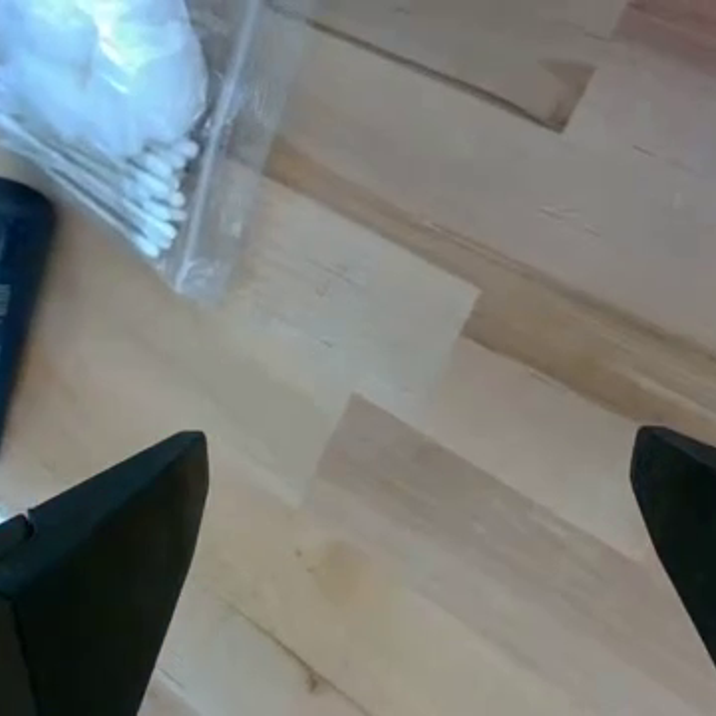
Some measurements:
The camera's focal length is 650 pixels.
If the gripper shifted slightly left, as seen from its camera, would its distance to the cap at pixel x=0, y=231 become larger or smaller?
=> smaller
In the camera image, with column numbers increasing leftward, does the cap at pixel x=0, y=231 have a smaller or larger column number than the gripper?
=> larger
